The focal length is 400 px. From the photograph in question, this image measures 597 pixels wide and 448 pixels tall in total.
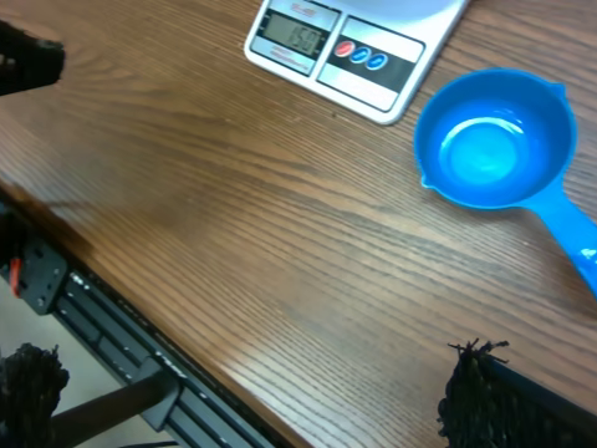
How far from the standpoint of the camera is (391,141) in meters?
0.325

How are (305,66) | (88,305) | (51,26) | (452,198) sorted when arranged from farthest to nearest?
(51,26), (88,305), (305,66), (452,198)

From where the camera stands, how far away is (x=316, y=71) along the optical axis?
1.092 ft

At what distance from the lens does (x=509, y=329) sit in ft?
0.947

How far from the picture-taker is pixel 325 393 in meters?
0.324

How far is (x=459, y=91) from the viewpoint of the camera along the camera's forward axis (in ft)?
0.899

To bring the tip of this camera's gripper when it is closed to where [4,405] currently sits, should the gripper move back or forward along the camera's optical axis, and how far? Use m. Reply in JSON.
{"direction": "back", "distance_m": 0.026}

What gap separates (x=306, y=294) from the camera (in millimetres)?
337

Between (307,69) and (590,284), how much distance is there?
242 millimetres

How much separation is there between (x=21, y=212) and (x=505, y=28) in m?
0.527

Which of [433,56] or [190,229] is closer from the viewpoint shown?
[433,56]

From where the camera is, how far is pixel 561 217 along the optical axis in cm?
24.2

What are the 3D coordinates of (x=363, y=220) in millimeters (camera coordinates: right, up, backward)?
(51, 2, -326)

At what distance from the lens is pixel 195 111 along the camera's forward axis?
0.387 metres

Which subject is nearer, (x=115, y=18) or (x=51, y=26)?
(x=115, y=18)

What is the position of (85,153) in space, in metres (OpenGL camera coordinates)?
(-0.241, 0.079, -0.432)

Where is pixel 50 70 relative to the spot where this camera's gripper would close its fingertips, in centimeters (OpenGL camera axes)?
(-9.9, 10.2, -7.2)

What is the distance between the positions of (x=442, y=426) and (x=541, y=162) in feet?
0.629

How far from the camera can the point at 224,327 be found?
35.8 cm

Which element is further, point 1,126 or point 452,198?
point 1,126

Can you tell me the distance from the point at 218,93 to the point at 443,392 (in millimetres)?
315

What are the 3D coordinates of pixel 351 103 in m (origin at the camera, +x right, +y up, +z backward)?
(0.041, 0.094, -0.322)

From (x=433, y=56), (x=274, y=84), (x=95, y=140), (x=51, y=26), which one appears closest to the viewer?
(x=433, y=56)

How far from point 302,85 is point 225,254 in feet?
0.531

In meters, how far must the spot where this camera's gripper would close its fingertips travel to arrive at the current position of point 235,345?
0.273

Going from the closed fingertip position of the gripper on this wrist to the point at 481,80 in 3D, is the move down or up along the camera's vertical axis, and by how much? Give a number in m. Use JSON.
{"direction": "up", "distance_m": 0.126}

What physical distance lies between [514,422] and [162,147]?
382mm
